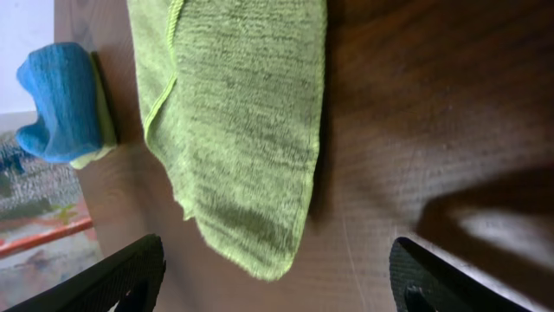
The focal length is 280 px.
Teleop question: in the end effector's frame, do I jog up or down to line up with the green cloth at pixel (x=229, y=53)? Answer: up
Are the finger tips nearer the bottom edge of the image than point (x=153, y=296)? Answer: no
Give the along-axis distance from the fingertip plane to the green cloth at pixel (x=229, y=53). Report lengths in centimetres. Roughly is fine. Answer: 7 cm
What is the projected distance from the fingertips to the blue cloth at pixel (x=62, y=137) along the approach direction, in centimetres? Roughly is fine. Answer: 24 cm
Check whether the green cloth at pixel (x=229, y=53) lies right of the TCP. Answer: no
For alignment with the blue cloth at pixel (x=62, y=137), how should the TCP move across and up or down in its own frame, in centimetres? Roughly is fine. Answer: left 26 cm, down 5 cm
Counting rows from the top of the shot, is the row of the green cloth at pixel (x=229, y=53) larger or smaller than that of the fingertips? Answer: smaller
